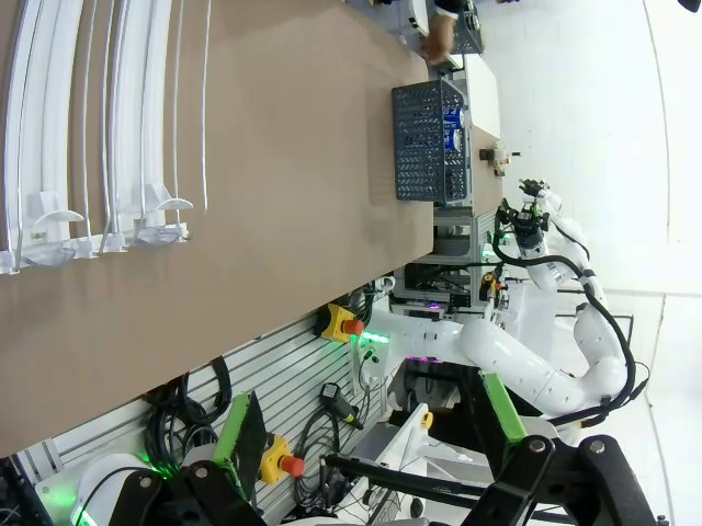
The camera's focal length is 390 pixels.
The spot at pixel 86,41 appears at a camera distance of 269 millimeters.
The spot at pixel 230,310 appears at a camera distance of 502 millimeters.
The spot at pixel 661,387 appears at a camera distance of 3553 millimeters.
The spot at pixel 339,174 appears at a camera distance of 712 millimeters.
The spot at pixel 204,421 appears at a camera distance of 599 millimeters.
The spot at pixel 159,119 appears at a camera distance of 365 millimeters.
